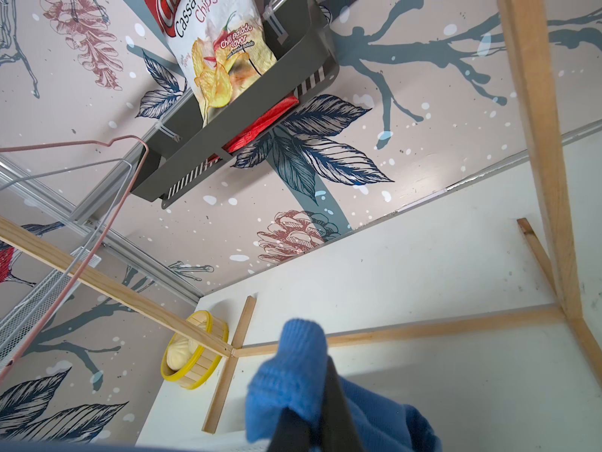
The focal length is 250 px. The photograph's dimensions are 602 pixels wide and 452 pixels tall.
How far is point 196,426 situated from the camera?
1.784ft

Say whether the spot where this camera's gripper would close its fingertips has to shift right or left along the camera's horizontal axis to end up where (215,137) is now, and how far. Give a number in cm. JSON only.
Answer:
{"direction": "left", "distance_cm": 12.5}

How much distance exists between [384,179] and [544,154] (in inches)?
16.56

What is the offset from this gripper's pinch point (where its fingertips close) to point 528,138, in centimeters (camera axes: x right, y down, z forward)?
(15.1, -10.5, 7.0)

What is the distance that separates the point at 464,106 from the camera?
0.462 metres

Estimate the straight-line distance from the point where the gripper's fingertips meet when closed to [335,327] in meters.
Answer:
0.409

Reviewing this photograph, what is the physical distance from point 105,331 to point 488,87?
104.4 cm

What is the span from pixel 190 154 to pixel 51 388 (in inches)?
25.43

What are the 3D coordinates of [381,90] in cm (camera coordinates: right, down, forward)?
(15.2, -23.7, 46.8)

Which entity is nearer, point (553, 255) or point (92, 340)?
point (553, 255)

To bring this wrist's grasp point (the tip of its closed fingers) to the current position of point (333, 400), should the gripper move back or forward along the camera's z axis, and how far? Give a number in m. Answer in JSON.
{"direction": "back", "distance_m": 0.024}

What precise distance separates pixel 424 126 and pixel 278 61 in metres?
0.348

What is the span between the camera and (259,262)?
0.803 m

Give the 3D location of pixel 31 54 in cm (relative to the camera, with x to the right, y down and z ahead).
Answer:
(-50.6, -30.0, 49.6)

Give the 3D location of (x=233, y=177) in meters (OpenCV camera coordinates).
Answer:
(-0.166, -0.111, 0.634)

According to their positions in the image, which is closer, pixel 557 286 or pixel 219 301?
pixel 557 286

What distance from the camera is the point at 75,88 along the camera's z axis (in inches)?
20.82

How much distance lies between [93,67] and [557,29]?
0.807 metres

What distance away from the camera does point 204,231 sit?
2.485 feet

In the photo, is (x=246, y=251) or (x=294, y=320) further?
(x=246, y=251)

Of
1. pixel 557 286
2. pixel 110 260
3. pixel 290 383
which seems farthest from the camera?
pixel 110 260

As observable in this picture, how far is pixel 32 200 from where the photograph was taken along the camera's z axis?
0.685 metres

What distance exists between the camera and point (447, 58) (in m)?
0.419

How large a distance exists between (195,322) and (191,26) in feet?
2.151

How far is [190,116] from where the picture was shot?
470 millimetres

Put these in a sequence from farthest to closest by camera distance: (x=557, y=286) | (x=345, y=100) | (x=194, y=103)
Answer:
(x=345, y=100) > (x=194, y=103) > (x=557, y=286)

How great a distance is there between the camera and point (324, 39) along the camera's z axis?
0.966 feet
